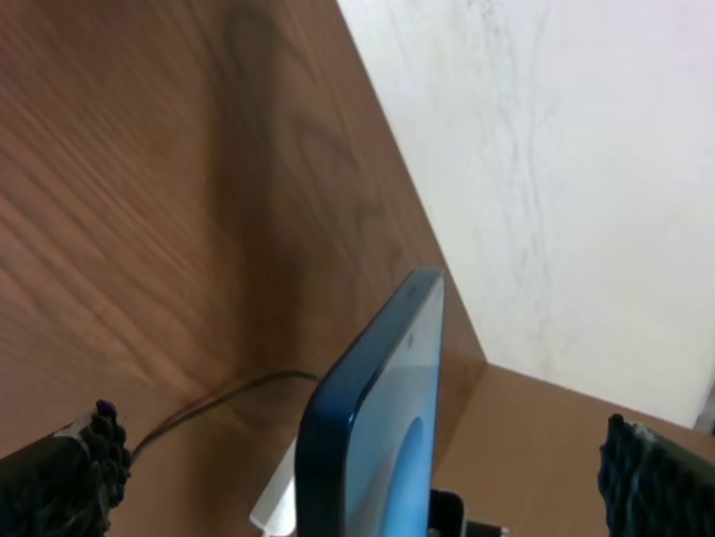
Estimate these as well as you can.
**Relative to the camera, is the spot at x=383, y=467 nearer than the spot at x=518, y=224?
a. No b. Yes**
b

**Estimate how far the spot at x=383, y=467 lies from the spot at x=207, y=441 in the physical scene.
a. 129 mm b. 399 mm c. 227 mm d. 701 mm**
b

**Now determine: the spot at x=627, y=182 or the spot at x=642, y=328, which is farther from the camera?
a. the spot at x=627, y=182 b. the spot at x=642, y=328**
b

**Depth estimate for the spot at x=286, y=363, please.
a. 1946 mm b. 514 mm c. 1000 mm**
b

